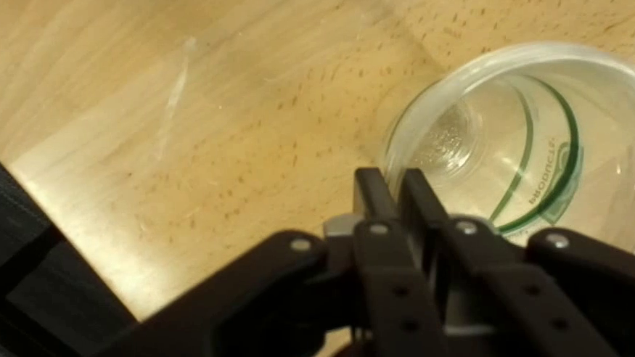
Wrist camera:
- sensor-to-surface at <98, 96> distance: 0.253 m
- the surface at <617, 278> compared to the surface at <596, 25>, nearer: The surface at <617, 278>
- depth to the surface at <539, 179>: 0.256 m
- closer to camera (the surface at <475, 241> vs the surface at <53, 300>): The surface at <475, 241>
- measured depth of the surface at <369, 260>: 0.111 m
